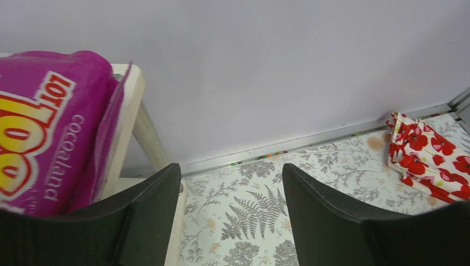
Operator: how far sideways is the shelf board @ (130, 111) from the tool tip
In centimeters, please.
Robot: Roughly 8 cm left for the shelf board @ (130, 111).
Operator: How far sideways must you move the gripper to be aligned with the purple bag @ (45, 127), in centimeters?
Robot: Estimate: 8 cm left.
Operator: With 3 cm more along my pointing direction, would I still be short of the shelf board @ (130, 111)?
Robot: yes
